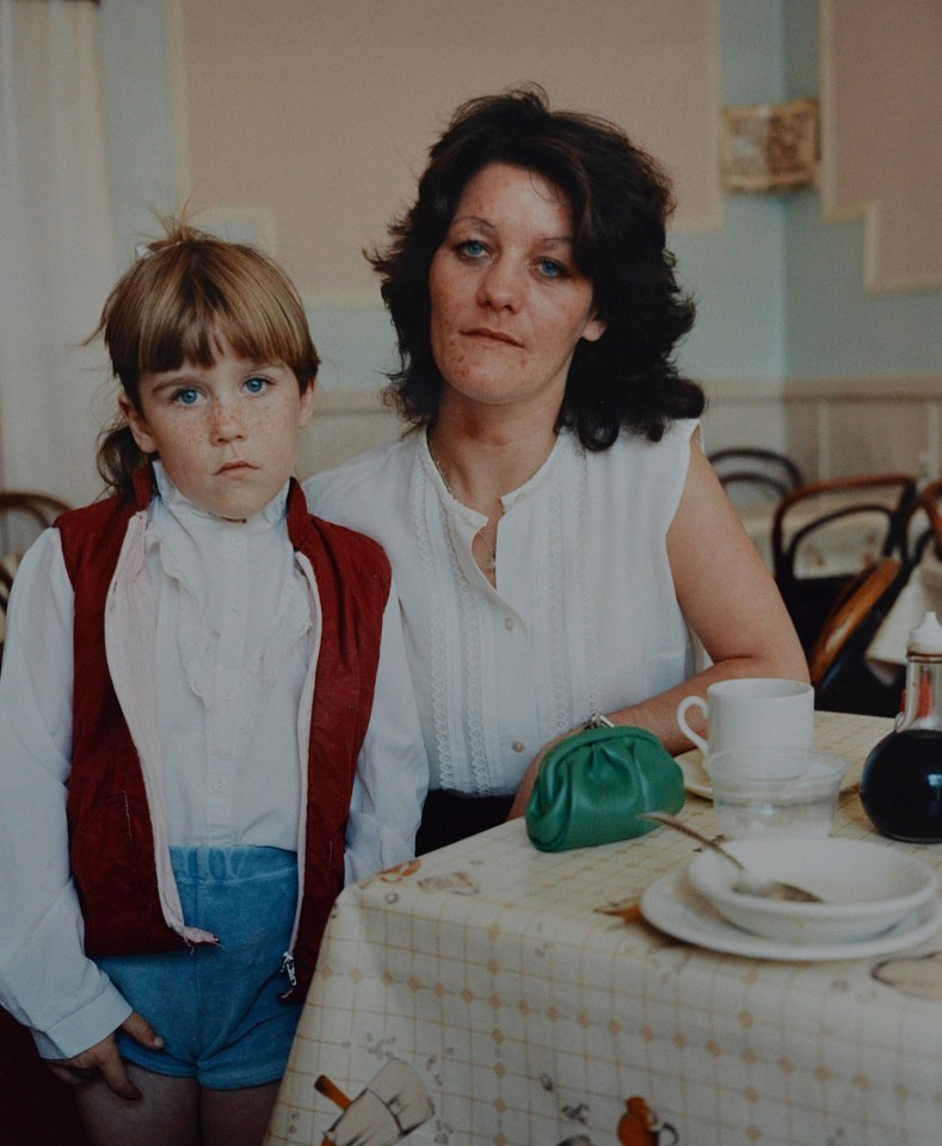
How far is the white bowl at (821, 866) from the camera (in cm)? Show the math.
Opposite edges: (690, 886), (937, 886)
Actual size parallel to the image plane: about 18.5 cm
Size in the image = 937 - 690 = 247 px
Focal length: about 1370 px
Distance from the camera = focal length * actual size / size in the image = 1370 * 18.5 / 247 = 102.6 cm
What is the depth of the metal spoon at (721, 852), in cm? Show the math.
Opposite edges: (646, 812), (810, 903)
Actual size parallel to the image plane: about 14.2 cm
Size in the image = sqrt((810 - 646)^2 + (903 - 812)^2) = 188 px
Distance from the camera = focal length * actual size / size in the image = 1370 * 14.2 / 188 = 103.5 cm
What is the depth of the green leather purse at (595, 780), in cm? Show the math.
Opposite edges: (532, 789), (684, 789)
Actual size parallel to the image plane: about 14.0 cm
Size in the image = 684 - 532 = 152 px
Distance from the camera = focal length * actual size / size in the image = 1370 * 14.0 / 152 = 126.2 cm
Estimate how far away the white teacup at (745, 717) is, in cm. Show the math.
Opposite edges: (676, 720), (814, 712)
Actual size parallel to the image plane: about 12.9 cm
Size in the image = sqrt((814 - 676)^2 + (720 - 712)^2) = 138 px
Distance from the camera = focal length * actual size / size in the image = 1370 * 12.9 / 138 = 128.1 cm
